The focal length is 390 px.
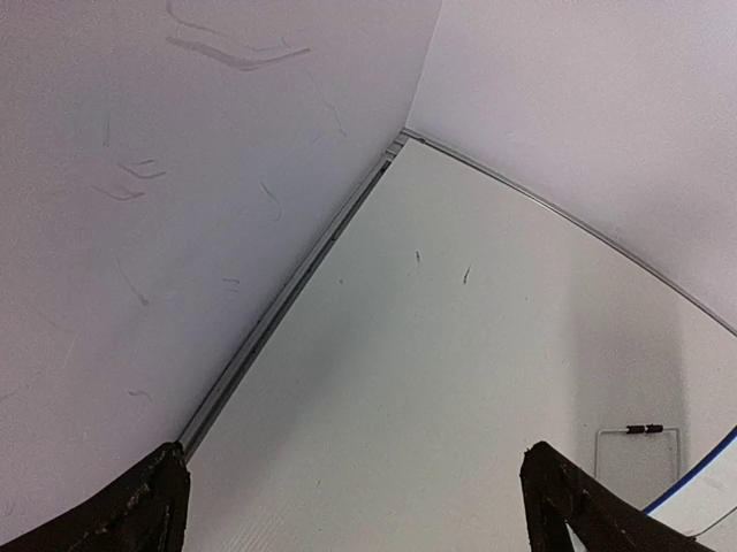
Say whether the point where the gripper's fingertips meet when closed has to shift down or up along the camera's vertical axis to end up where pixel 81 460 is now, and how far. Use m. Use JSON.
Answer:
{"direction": "down", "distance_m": 0.074}

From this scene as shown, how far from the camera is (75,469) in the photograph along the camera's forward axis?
18.8 cm

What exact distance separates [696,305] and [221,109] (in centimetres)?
76.2

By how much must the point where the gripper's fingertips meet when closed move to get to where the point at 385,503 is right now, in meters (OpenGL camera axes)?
(0.024, -0.165, -0.225)

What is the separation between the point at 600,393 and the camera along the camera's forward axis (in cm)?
40.1

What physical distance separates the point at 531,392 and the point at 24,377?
0.44m

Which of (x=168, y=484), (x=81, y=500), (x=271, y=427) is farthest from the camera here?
(x=271, y=427)

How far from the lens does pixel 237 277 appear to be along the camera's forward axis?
310 mm

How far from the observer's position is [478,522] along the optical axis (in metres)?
0.31

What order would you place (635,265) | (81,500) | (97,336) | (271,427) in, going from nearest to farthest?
(97,336) → (81,500) → (271,427) → (635,265)

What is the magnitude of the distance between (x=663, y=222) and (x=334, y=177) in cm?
50.9

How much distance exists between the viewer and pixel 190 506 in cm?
29.0

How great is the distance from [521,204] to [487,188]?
0.06 m

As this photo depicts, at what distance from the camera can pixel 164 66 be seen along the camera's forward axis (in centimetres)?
13.9

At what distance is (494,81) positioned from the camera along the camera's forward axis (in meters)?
0.48

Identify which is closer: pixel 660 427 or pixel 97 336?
pixel 97 336

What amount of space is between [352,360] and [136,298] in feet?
0.79

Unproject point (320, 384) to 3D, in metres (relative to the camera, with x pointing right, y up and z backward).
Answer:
(-0.037, -0.113, -0.372)

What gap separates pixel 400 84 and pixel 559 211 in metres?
0.32

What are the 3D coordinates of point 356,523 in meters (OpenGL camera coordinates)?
(-0.002, -0.232, -0.305)

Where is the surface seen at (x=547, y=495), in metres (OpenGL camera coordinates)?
(0.046, -0.056, -0.078)

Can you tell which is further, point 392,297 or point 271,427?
point 392,297

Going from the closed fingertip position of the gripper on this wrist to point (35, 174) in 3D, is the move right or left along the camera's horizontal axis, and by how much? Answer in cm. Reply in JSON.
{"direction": "left", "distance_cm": 11.7}

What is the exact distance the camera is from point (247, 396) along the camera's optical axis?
0.35 meters

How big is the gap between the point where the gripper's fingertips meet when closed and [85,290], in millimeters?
150

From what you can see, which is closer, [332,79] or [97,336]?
[97,336]

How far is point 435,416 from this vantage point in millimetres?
368
